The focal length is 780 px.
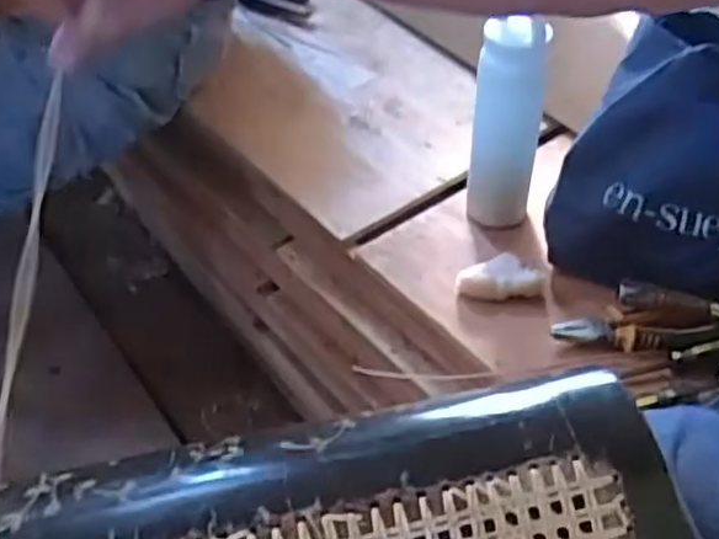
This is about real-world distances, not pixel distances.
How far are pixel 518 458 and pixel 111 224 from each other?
963 millimetres

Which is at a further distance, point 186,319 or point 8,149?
point 186,319

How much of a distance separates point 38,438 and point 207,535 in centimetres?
67.6

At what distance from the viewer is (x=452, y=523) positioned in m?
0.40

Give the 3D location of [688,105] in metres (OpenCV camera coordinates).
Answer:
(0.273, -0.136, 0.627)

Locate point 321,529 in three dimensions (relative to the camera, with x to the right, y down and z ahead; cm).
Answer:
(-1.9, 13.1, 39.5)

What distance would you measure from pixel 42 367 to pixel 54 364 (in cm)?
1.5

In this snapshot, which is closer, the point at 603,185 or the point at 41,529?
the point at 41,529

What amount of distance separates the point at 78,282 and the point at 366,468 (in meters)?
0.86

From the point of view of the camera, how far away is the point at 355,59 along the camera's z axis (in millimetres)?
1055

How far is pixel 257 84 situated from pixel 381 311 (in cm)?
39.4

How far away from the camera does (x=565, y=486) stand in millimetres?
412

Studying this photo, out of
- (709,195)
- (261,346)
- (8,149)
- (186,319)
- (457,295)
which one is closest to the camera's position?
(709,195)

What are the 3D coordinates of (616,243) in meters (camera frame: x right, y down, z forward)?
(0.243, -0.025, 0.720)

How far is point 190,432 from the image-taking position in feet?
3.39

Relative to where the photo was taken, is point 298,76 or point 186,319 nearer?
point 298,76

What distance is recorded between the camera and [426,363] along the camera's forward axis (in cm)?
78.0

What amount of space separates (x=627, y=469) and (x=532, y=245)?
413 millimetres

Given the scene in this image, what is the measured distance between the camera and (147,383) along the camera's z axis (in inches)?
42.49

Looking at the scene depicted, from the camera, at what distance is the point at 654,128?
65.3 cm

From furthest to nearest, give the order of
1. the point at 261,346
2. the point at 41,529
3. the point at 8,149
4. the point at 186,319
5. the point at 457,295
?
1. the point at 186,319
2. the point at 261,346
3. the point at 8,149
4. the point at 457,295
5. the point at 41,529

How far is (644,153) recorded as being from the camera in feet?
2.19

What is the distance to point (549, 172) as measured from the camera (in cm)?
95.4
